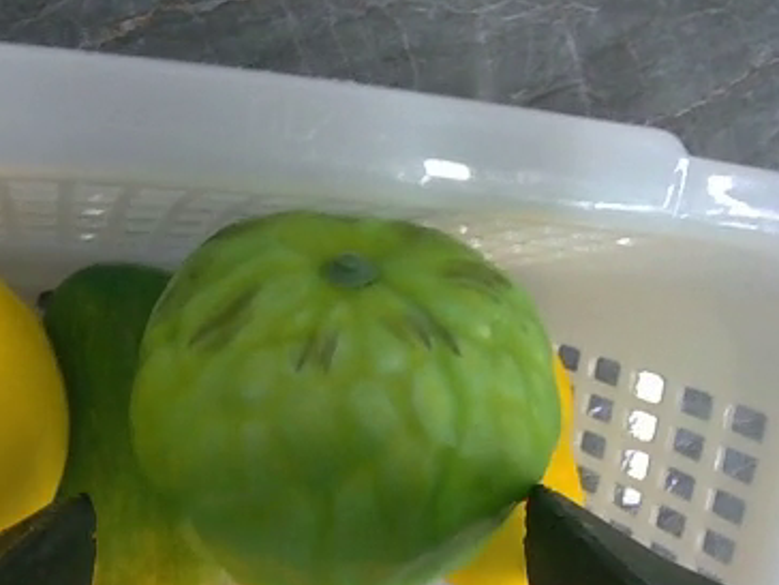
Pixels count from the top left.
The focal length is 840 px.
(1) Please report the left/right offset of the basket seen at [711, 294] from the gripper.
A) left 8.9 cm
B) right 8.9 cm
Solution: B) right 8.9 cm
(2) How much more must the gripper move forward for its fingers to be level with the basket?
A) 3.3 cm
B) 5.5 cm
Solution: B) 5.5 cm
